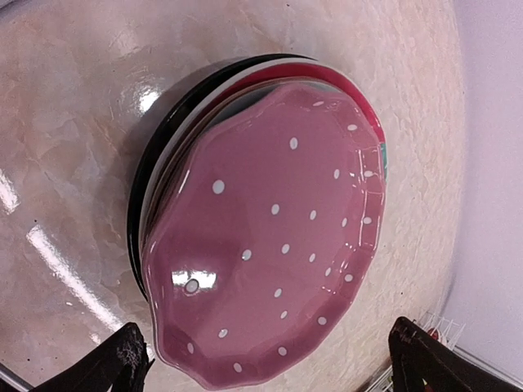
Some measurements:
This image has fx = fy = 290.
The black dish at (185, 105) lies to the gripper's left.
Along the gripper's pointing direction, the black dish lies ahead of the fingertips by 7.8 cm.
